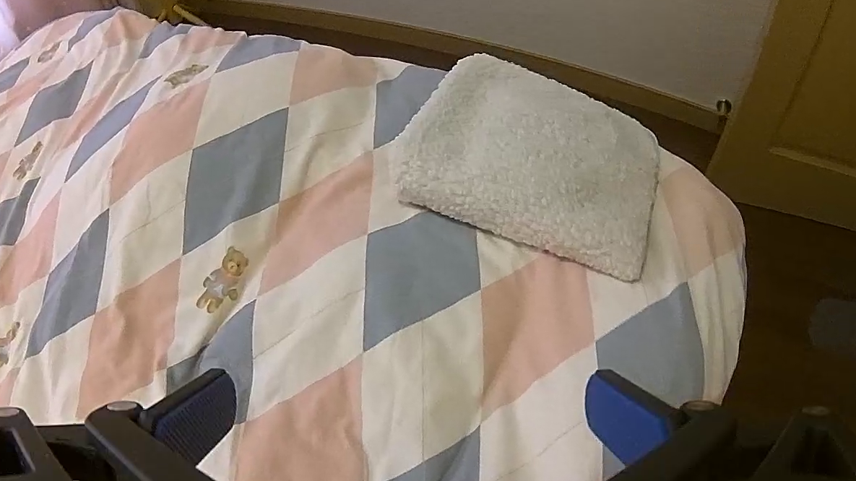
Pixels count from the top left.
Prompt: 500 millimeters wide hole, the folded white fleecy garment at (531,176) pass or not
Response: yes

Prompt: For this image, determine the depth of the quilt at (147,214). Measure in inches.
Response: 24.4 inches

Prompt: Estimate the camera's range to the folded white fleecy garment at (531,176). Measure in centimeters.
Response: 55.7 centimeters

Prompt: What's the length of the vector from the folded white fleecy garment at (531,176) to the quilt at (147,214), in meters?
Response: 0.462 meters

